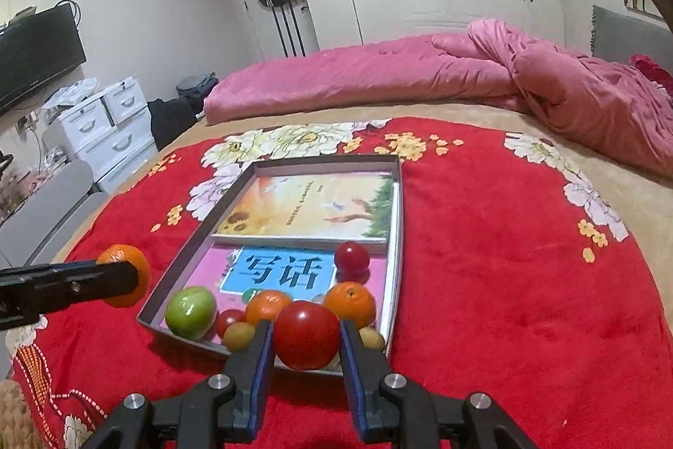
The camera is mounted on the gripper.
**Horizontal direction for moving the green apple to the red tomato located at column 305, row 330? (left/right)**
Right

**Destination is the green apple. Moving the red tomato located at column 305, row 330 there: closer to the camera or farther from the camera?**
Farther

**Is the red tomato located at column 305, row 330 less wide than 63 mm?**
Yep

